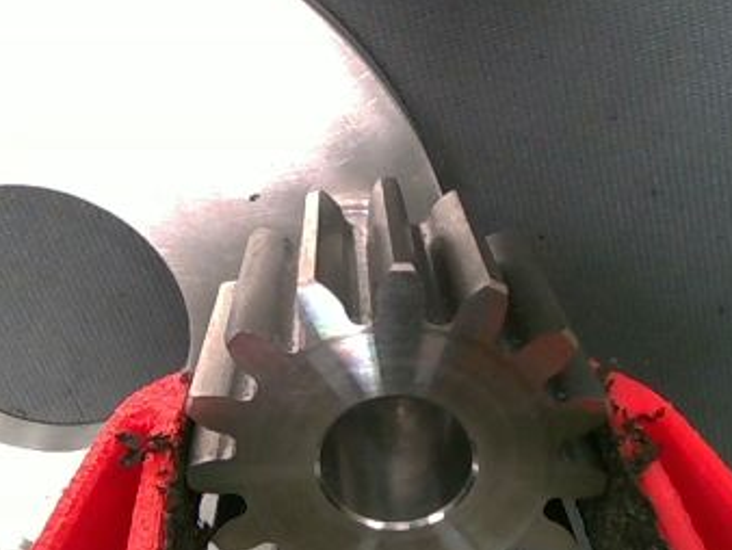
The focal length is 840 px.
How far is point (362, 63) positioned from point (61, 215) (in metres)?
0.05

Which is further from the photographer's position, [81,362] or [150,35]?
[81,362]

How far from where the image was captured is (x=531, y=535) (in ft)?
0.29

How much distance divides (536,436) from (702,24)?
0.07 meters

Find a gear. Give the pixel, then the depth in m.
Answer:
[390, 451], 0.088 m

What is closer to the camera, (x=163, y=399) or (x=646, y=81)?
(x=163, y=399)

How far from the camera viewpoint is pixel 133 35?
0.11 m

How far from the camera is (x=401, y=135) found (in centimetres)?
11.9

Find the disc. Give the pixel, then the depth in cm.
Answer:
(70, 79), 11.2 cm

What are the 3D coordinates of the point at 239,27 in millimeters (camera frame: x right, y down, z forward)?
(-17, -34, 111)

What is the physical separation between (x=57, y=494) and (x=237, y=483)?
3.17 inches

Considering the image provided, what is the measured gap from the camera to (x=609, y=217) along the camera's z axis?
0.449ft

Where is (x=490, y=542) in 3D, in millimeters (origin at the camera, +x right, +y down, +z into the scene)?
(12, 27, 87)

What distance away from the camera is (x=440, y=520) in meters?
0.09

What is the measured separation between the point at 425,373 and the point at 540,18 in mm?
65

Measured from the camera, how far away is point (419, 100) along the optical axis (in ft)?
0.41

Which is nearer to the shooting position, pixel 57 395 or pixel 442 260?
pixel 442 260

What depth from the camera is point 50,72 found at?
0.11 m

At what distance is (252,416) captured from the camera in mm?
80
